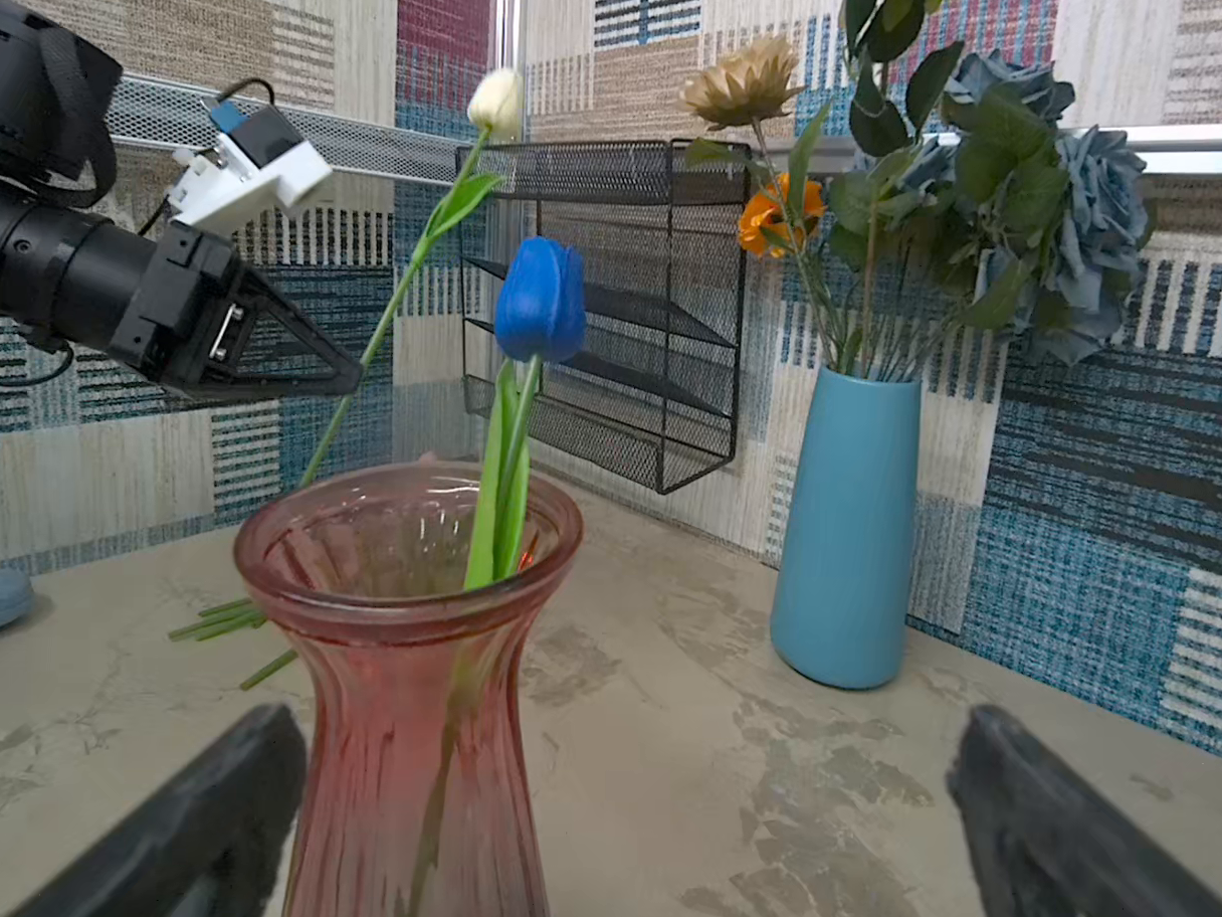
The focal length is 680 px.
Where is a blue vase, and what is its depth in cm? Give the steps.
Pixel: (849, 522)
Opposite edges: (831, 685), (869, 381)
Span in the image = √((869 − 831)² + (685 − 381)²) = 306 px
Real span ≈ 21.1 cm
Depth = focal length × real span ÷ span in the image = 680 × 21.1 ÷ 306 = 46.9 cm
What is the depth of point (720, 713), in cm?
47.0
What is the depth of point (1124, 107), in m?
0.495
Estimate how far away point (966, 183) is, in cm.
41.1
